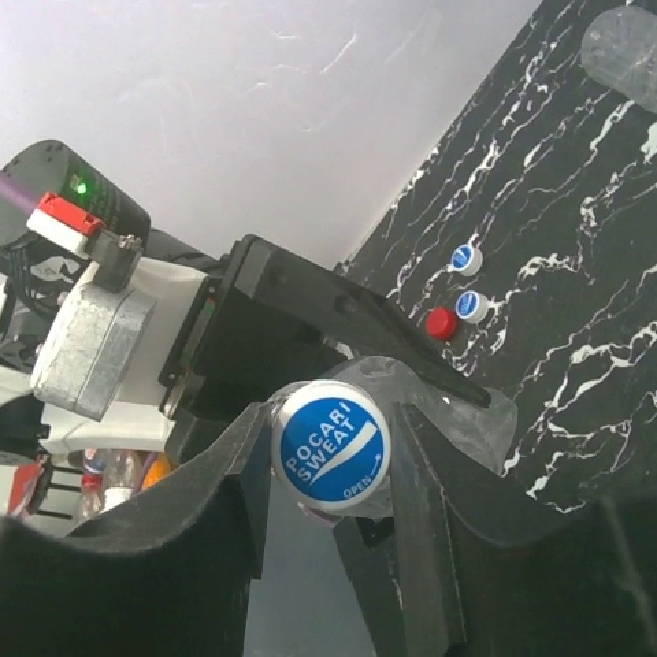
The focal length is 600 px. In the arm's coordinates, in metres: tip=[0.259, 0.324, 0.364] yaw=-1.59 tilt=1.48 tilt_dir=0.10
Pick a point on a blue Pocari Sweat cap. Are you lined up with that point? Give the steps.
Blue Pocari Sweat cap: at (331, 448)
Spot straight below the gripper: (334, 410)
Offset right in the picture ≈ 0.003 m
Offset up in the picture ≈ -0.012 m
Picture right, in the arm's axes = (cos(yaw), sin(yaw)) = (cos(-1.59), sin(-1.59)) = (-0.019, -1.000)
Picture up, in the arm's axes = (-sin(yaw), cos(yaw)) = (1.000, -0.019)
Move = offset right · picture right + offset up · picture up = 0.003 · (-0.019, -1.000) + (-0.012) · (1.000, -0.019) = (-0.012, -0.003) m
Target = tip + move = (0.259, 0.324) + (-0.012, -0.003) = (0.247, 0.321) m
Length of the move = √((-0.012)² + (-0.003)²) = 0.012 m
Lined up (within 0.02 m)? 0.012 < 0.02, so yes
